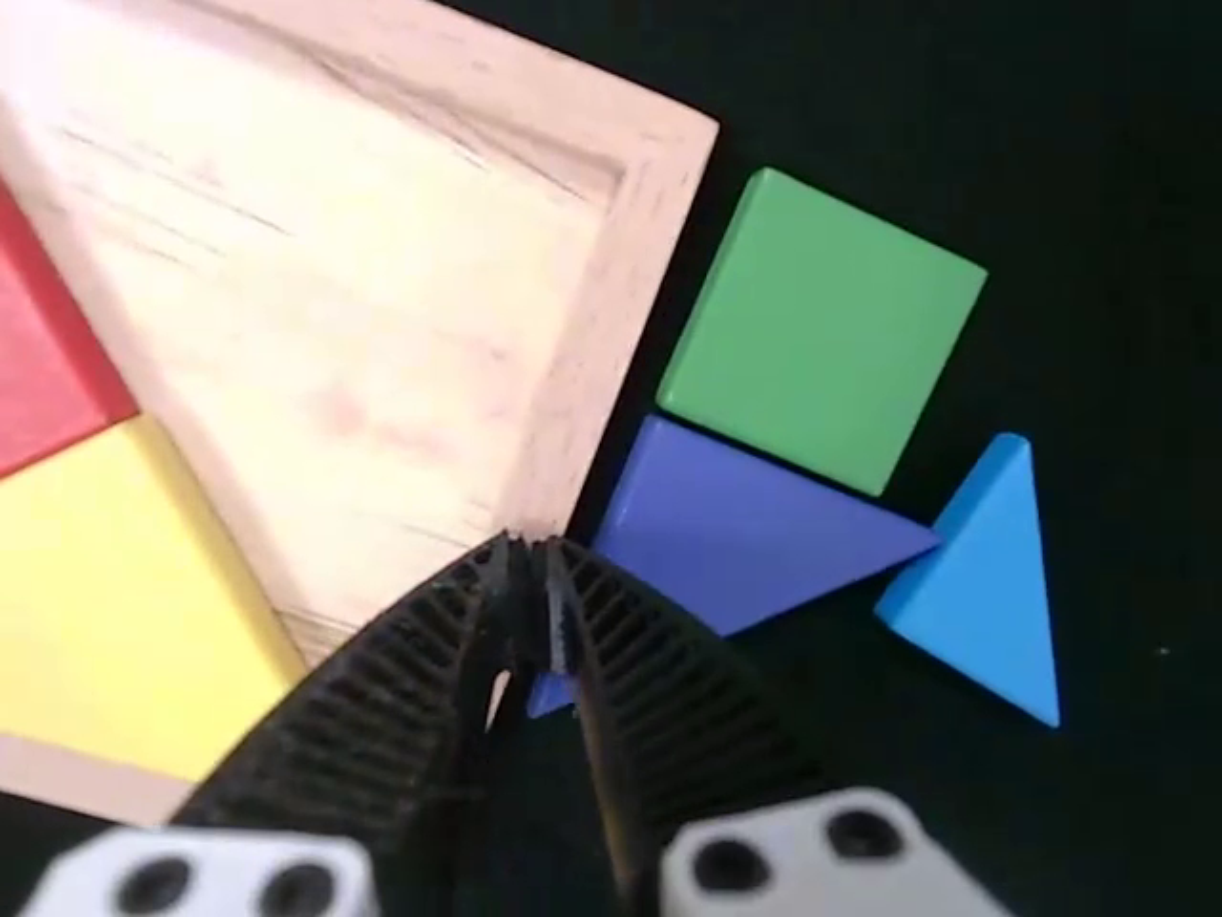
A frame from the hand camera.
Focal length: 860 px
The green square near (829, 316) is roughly 3.6 cm across.
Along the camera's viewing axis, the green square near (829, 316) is 12.0 cm out.
